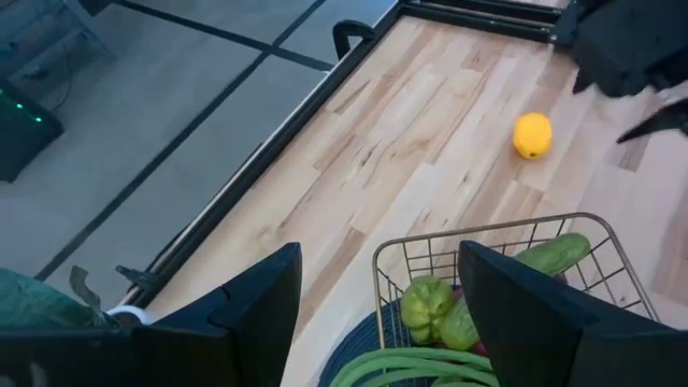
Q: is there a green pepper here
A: Yes
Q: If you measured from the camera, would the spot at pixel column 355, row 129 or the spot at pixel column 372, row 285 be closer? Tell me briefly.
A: Looks like the spot at pixel column 372, row 285.
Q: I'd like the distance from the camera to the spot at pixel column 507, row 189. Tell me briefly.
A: Its depth is about 19 in.
